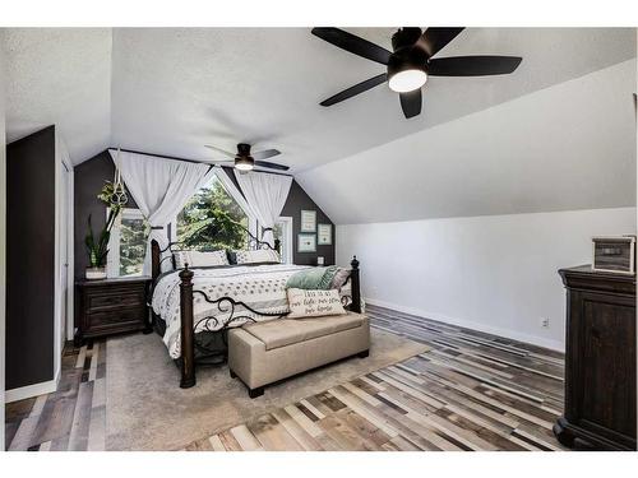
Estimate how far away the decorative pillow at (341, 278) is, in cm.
340.2
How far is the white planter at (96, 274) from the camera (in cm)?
353.7
